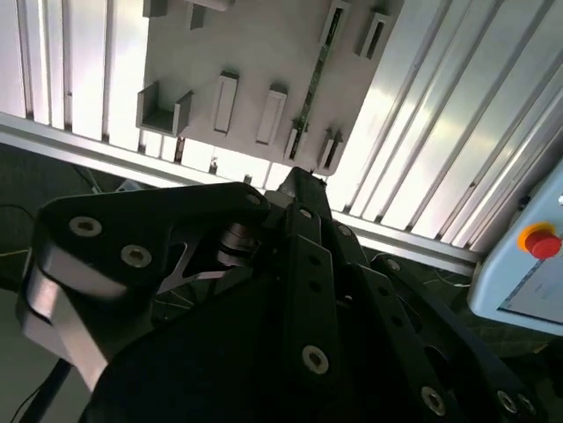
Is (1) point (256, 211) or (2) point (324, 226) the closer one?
(1) point (256, 211)

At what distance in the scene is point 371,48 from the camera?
0.292 metres

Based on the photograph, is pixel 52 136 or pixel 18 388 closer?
pixel 52 136

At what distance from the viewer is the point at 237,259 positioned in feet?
0.366

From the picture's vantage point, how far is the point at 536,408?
82mm

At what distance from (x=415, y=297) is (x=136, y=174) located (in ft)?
1.172

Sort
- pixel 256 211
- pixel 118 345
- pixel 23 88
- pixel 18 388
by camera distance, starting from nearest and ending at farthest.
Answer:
1. pixel 118 345
2. pixel 256 211
3. pixel 23 88
4. pixel 18 388

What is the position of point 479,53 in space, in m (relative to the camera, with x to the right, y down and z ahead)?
(0.181, -0.142, 0.313)

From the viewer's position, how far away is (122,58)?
1.081 ft

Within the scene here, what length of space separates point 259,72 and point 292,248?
268 mm

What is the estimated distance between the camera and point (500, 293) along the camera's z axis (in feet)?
1.332

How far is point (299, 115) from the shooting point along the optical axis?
0.342 m

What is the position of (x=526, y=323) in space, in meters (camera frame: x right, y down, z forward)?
(0.312, 0.145, 0.436)

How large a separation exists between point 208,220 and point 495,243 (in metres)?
0.427

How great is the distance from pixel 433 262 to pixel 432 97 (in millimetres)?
208

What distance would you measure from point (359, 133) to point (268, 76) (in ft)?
0.355

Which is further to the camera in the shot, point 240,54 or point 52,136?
point 52,136

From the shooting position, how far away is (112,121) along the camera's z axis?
0.362 metres

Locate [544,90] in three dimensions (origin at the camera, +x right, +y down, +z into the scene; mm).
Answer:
(251, -113, 326)

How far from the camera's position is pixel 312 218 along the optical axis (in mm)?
123

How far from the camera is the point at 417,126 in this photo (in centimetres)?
35.1

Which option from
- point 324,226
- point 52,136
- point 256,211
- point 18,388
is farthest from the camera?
point 18,388

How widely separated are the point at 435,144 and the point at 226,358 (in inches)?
13.94
